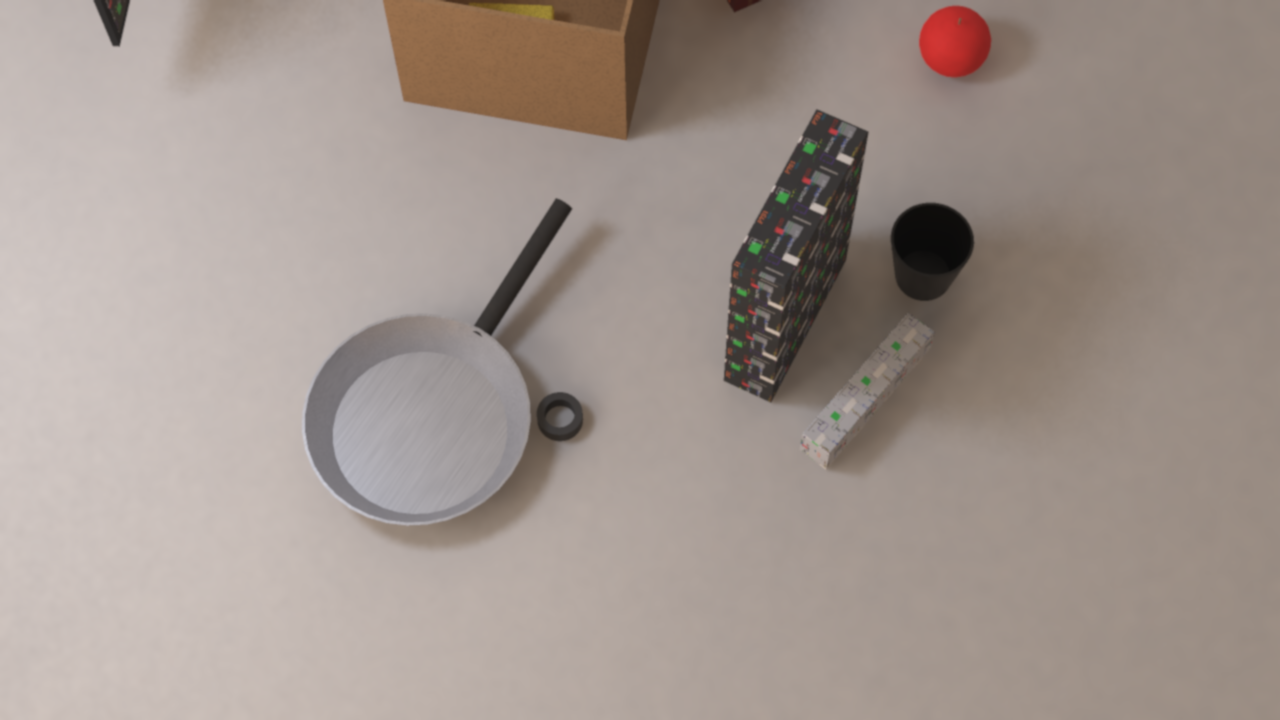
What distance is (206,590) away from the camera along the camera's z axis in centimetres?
230.7

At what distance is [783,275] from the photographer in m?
2.13

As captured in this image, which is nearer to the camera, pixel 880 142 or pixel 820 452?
pixel 820 452

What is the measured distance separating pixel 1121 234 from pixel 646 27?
0.58 metres

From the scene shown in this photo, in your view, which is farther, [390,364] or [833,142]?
[390,364]

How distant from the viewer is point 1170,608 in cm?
229.2

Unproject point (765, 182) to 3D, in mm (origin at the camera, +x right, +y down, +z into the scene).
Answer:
(141, -199, 2494)

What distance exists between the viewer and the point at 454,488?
7.697 ft

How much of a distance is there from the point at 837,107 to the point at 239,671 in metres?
0.91

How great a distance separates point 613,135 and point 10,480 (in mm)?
758

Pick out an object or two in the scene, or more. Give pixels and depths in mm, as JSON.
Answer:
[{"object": "box", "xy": [793, 255], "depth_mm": 2135}, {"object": "pan", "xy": [424, 407], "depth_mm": 2383}]

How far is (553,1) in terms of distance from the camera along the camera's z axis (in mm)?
2587

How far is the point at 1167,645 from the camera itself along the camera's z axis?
2276 millimetres

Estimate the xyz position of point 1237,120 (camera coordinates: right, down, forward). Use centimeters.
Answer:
(67.7, -27.1, 252.1)

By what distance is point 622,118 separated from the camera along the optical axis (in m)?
2.47

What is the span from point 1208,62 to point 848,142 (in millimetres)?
593

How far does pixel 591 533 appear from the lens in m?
2.33
